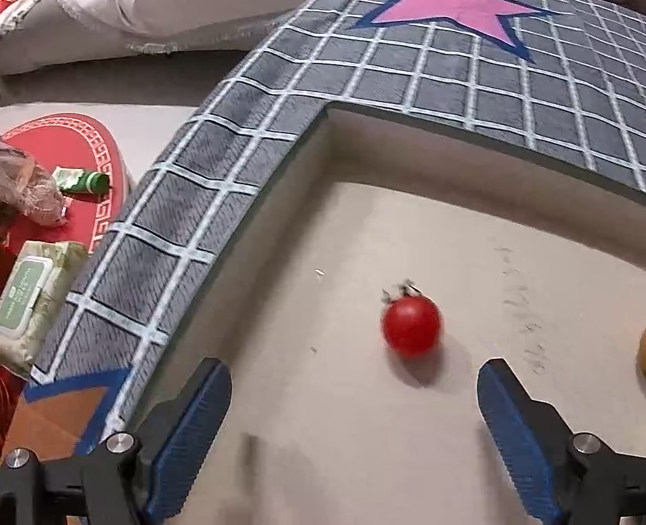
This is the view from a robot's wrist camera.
* **estimated 3D distance, the spot at x=320, y=450 to the spot at x=602, y=100 (mm):** 299
* **d(the spot at x=454, y=350, the spot at x=190, y=308) (mm):** 98
* **the spot at x=410, y=214 camera depth (mm):** 176
* **the spot at x=320, y=450 distance to camera (mm):** 127
* **the spot at x=190, y=308 vs the spot at x=602, y=100 farther:** spot at x=602, y=100
* **the spot at x=356, y=11 distance to camera (mm):** 302
* **camera depth of the spot at x=454, y=350 (mm):** 141
